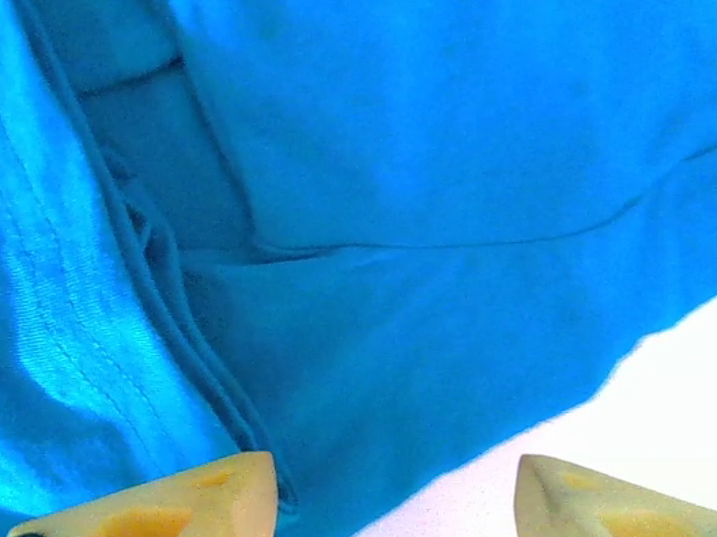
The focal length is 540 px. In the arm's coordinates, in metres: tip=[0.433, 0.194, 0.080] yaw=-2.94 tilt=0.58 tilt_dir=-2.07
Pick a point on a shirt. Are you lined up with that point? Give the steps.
Shirt: pixel (434, 166)
Spot straight below the gripper: (324, 410)
Gap right in the picture ≈ 0.027 m
Gap up in the picture ≈ 0.064 m
Picture right, in the arm's axes = (cos(yaw), sin(yaw)) = (cos(-2.94), sin(-2.94)) = (-0.980, -0.200)
Picture up, in the arm's axes = (-sin(yaw), cos(yaw)) = (0.200, -0.980)
Move = gap right × picture right + gap up × picture up = 0.027 × (-0.980, -0.200) + 0.064 × (0.200, -0.980) = (-0.014, -0.068) m
Target = tip + move = (0.433, 0.194) + (-0.014, -0.068) = (0.419, 0.126) m
Length of the move = √((-0.014)² + (-0.068)²) = 0.069 m
Lined up (within 0.02 m)? 0.069 ≥ 0.02, so no
